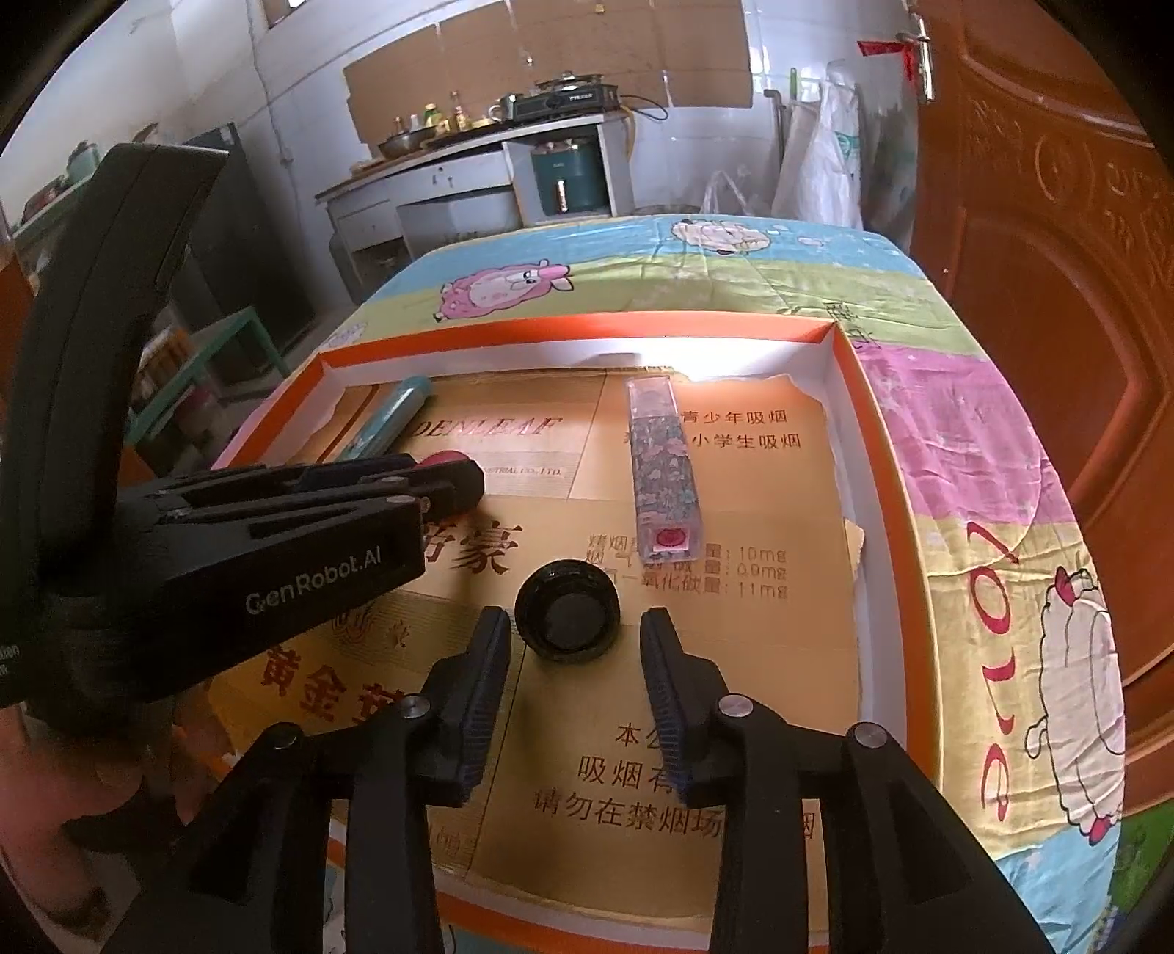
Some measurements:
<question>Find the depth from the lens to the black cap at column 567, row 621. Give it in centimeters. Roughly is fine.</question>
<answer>Roughly 13 cm.</answer>
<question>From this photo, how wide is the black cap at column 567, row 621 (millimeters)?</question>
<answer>It's about 31 mm across.</answer>
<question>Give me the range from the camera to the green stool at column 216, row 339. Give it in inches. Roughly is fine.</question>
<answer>Close to 40 in.</answer>
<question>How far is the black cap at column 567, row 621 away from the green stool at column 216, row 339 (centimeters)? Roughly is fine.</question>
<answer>~153 cm</answer>
